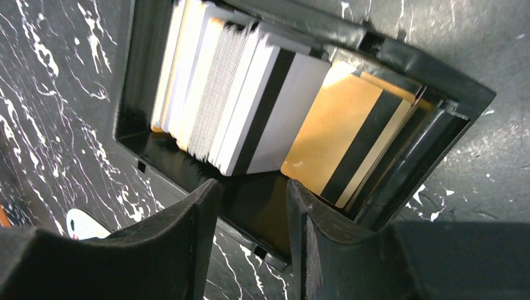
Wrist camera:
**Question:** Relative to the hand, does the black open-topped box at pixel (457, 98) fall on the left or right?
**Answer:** right

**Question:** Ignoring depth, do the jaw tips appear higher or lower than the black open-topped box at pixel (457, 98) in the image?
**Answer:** lower

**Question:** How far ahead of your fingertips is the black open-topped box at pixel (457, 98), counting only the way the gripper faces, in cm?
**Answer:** 0.6

